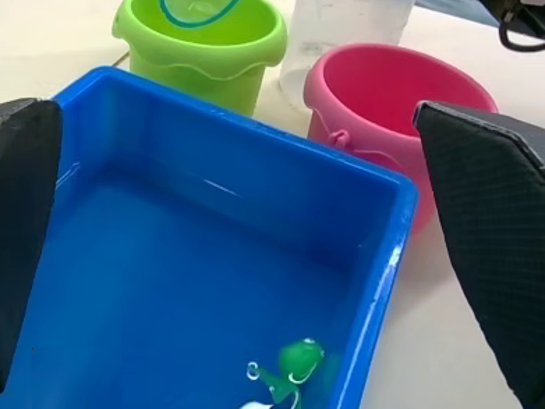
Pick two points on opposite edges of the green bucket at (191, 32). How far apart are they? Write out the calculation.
True span ≈ 10.7 cm
Edge pixels: (121, 5), (275, 64)
Span in the image = sqrt((275 - 121)^2 + (64 - 5)^2) = 165 px
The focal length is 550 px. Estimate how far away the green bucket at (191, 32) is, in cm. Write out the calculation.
Distance from the camera = focal length * true span / span in the image = 550 * 10.7 / 165 = 35.7 cm
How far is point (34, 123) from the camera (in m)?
0.082
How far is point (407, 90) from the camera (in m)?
0.368
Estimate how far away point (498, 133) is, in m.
0.075
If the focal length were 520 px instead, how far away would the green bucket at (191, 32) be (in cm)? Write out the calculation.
Distance from the camera = focal length * true span / span in the image = 520 * 10.7 / 165 = 33.7 cm
